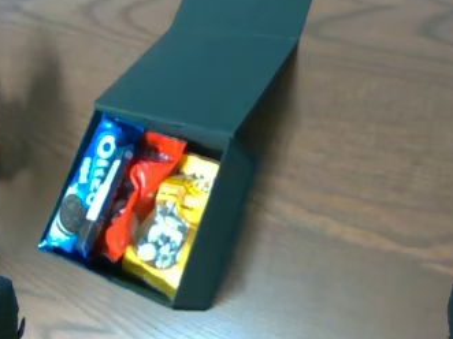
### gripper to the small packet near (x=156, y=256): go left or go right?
From the hand's current position, the small packet near (x=156, y=256) is to the left.

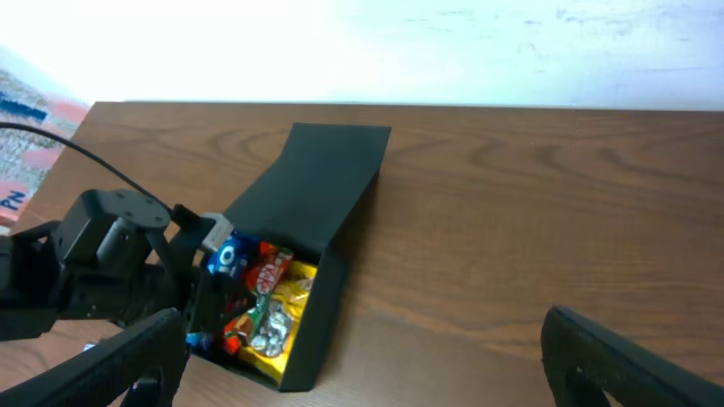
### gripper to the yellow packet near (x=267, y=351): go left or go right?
From the hand's current position, the yellow packet near (x=267, y=351) is to the left.

